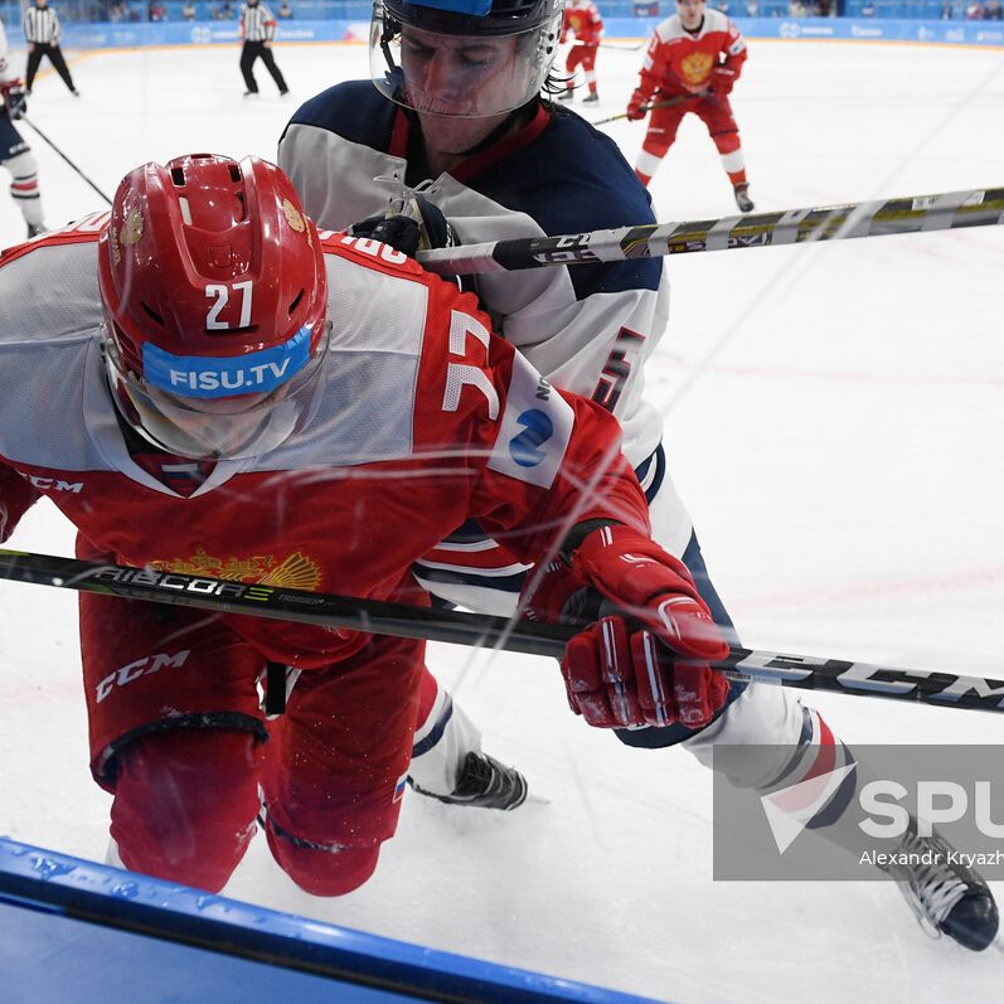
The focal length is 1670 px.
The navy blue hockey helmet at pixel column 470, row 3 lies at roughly 2.16 meters from the camera.
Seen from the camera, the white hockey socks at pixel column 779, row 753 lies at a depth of 2.32 meters.
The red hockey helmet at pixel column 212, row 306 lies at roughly 1.72 meters from the camera.
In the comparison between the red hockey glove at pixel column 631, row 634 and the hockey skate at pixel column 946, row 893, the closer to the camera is the red hockey glove.
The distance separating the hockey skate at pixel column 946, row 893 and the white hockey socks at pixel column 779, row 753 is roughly 0.30 meters.
